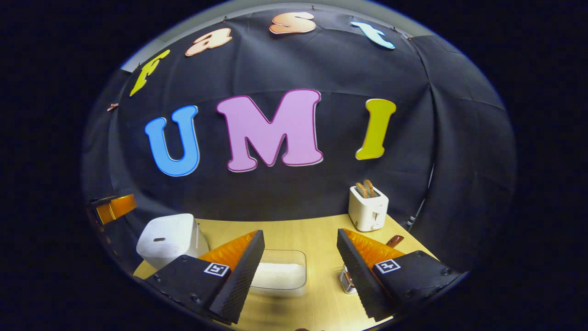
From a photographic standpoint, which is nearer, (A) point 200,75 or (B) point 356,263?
(B) point 356,263

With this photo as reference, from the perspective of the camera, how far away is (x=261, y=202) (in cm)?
62.1

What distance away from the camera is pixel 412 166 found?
0.560 meters

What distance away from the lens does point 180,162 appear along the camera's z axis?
479 mm

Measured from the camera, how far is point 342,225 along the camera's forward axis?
60.1cm

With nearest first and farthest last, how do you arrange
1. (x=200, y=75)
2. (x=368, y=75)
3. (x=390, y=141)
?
1. (x=200, y=75)
2. (x=368, y=75)
3. (x=390, y=141)

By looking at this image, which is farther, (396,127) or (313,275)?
(396,127)

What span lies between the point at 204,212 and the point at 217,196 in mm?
171

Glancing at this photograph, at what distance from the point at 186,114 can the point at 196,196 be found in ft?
1.386

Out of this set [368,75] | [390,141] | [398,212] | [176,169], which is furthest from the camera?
[398,212]

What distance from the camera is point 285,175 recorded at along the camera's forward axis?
1.852ft

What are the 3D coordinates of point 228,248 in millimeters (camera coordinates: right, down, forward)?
(-55, 74, 98)

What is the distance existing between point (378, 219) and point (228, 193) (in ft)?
2.085

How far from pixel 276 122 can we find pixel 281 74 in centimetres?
19.6

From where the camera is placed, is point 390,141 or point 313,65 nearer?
point 313,65

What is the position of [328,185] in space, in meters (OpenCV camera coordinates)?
(0.144, 0.071, 0.610)

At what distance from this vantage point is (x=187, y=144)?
45.3 centimetres

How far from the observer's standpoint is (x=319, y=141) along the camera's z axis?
51.5 centimetres

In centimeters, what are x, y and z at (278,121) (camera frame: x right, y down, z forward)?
(-5.3, -18.2, 45.8)

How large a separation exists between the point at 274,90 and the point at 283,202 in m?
0.499

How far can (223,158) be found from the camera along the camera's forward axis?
19.96 inches

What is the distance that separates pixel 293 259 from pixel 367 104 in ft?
2.250

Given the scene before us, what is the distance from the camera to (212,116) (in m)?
0.435
